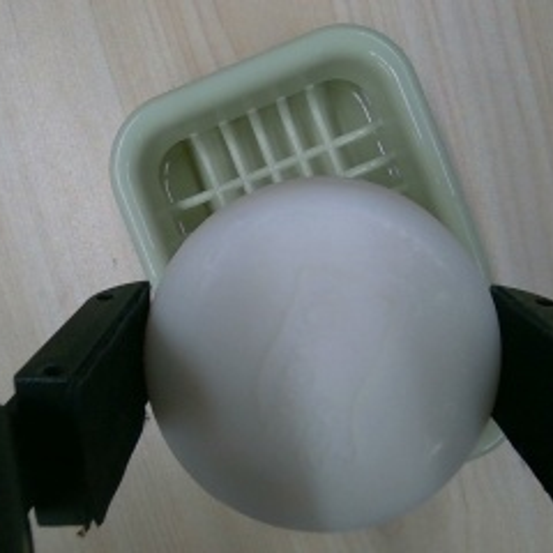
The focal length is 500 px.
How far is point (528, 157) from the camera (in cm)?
16.1
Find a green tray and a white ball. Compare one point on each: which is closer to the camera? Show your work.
Green tray: at (160, 148), depth ≈ 14.1 cm
White ball: at (321, 351), depth ≈ 7.4 cm
Compare the depths: 7.4 < 14.1
Closer to the camera: white ball
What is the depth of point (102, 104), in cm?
16.4
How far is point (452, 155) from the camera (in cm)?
16.1
